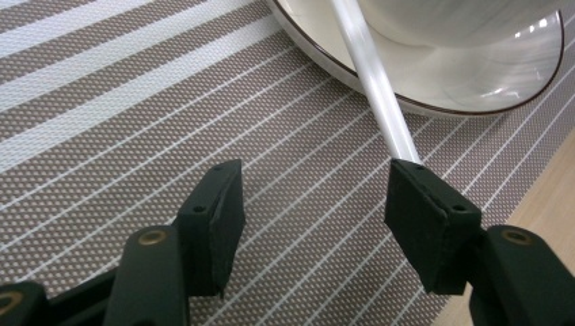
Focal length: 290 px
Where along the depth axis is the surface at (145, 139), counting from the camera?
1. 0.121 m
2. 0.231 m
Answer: 1
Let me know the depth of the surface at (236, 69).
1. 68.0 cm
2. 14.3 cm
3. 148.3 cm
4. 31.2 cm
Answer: 2
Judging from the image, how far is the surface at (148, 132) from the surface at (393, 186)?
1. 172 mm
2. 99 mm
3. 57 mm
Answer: 2
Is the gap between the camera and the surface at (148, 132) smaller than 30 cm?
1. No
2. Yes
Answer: 2
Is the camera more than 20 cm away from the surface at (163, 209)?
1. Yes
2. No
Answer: 2
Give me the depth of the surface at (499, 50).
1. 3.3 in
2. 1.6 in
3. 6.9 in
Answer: 3
